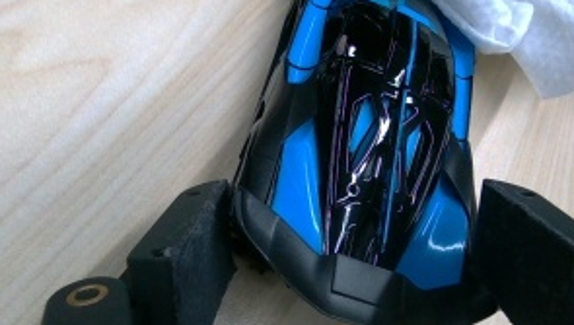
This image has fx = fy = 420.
Question: What's the depth to the point at column 34, row 240? (in millimeters) Leave out the unit.
Answer: 104

Question: What's the depth to the car located at column 372, row 141? (in millimeters) Leave out the unit.
Answer: 107

Question: What's the depth to the point at column 565, row 232? (in millimeters) Leave out the unit.
Answer: 67

Question: What's the depth to the point at column 508, row 261? (in millimeters) Leave out the unit.
Answer: 78

Question: What's the depth to the point at column 322, row 288? (in millimeters) Leave out the unit.
Answer: 86

Question: What's the depth to the point at column 37, row 203? (in millimeters) Leave out the unit.
Answer: 107

